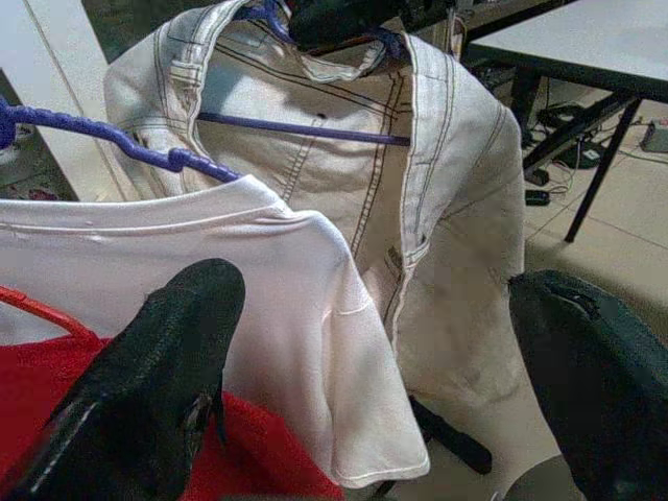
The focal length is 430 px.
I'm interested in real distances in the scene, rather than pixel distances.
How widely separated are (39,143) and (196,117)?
0.496 meters

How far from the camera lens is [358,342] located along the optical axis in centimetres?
29.3

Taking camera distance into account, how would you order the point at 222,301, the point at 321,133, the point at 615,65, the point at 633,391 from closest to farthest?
the point at 633,391 < the point at 222,301 < the point at 321,133 < the point at 615,65

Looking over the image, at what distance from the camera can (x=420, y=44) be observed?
0.971 ft

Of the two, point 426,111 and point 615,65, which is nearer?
point 426,111

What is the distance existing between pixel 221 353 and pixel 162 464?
0.087 feet

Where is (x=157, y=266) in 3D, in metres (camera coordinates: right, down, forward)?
(-0.111, 0.011, 0.259)

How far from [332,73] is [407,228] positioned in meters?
0.135

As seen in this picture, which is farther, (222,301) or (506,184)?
(506,184)

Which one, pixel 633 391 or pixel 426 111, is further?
pixel 426 111

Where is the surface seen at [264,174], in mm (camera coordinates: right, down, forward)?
(-69, -70, 398)

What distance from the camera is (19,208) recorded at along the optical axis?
0.230 m

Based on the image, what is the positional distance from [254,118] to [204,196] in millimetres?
152

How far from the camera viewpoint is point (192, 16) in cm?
29.7

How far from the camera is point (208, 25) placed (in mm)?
291

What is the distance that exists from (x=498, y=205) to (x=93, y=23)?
0.642 metres

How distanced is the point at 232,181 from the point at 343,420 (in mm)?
209

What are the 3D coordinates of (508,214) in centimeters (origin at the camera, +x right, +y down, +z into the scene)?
(16.5, -3.3, 41.0)

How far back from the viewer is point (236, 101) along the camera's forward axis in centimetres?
35.4

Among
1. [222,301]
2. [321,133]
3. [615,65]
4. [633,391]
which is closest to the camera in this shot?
[633,391]

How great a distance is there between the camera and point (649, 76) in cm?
46.2

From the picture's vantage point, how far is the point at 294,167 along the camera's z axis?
39.2 cm

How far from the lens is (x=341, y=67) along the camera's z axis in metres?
0.328
